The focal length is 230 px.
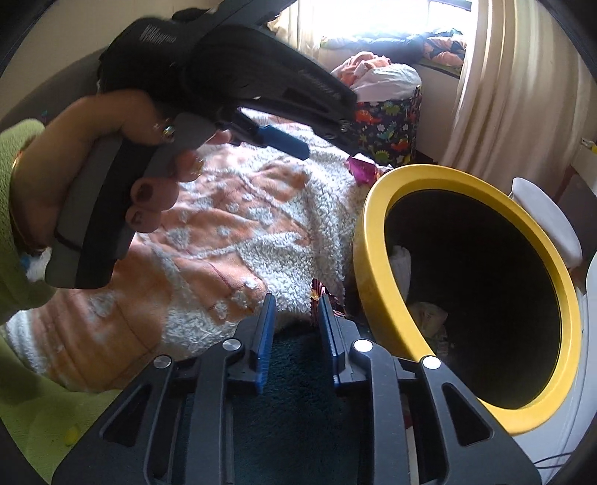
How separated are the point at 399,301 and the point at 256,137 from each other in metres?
0.155

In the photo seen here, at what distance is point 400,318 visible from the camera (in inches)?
3.89

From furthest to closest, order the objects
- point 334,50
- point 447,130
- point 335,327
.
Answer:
point 334,50
point 447,130
point 335,327

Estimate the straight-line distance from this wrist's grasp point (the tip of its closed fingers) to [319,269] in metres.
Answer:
0.049

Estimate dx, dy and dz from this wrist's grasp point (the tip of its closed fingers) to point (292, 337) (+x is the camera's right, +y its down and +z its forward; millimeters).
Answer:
(-4, 26, 18)

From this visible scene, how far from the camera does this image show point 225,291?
143 mm

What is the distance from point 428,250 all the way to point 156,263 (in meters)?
0.304

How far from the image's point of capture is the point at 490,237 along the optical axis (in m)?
0.216

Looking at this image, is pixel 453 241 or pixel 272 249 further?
pixel 453 241

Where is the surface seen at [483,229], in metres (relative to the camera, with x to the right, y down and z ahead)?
(0.238, -0.020, 0.221)

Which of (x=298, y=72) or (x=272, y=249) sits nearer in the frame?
(x=298, y=72)

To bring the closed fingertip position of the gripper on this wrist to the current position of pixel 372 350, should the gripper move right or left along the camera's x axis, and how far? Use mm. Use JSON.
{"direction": "right", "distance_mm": 26}

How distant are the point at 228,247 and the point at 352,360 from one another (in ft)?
0.399

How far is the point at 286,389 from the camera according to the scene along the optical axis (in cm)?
11.5

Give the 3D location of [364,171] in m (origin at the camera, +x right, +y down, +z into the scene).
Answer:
(0.070, -0.077, 0.223)

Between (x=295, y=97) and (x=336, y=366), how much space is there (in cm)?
12.1

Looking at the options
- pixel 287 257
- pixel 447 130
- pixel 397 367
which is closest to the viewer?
pixel 397 367

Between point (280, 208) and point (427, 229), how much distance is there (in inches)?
7.12

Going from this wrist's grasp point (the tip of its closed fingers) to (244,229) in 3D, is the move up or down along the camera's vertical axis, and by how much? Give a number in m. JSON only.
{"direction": "up", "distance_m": 0.049}

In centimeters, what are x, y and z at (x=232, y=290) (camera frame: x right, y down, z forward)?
(-4.2, 3.0, 14.4)

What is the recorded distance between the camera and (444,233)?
0.819 feet

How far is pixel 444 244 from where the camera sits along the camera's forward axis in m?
0.260

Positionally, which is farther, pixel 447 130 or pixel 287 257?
pixel 447 130

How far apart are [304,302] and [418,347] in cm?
8.5

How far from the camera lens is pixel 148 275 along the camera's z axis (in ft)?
0.453

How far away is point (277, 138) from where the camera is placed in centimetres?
17.2

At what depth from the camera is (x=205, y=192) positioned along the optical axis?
0.642 ft
